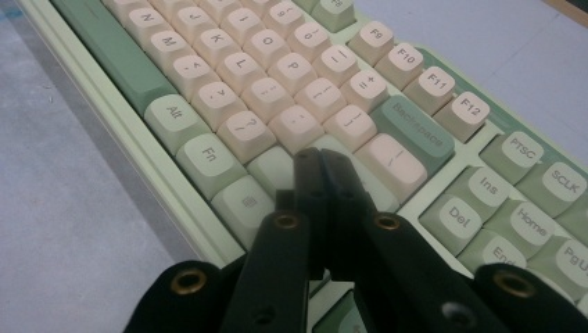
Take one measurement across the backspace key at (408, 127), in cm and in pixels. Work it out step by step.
Real size ~ 3.6 cm
Edge pixels: (382, 104), (446, 161)
Size in pixels = sqrt((446 - 382)**2 + (161 - 104)**2) = 86 px
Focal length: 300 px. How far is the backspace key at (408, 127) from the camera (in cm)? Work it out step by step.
Depth = focal length * real size / size in pixels = 300 * 3.6 / 86 = 12.6 cm
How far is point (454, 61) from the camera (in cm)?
21.5
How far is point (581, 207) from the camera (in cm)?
11.8
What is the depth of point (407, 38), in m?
0.22
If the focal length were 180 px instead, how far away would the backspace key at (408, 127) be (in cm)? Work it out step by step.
Depth = focal length * real size / size in pixels = 180 * 3.6 / 86 = 7.5 cm
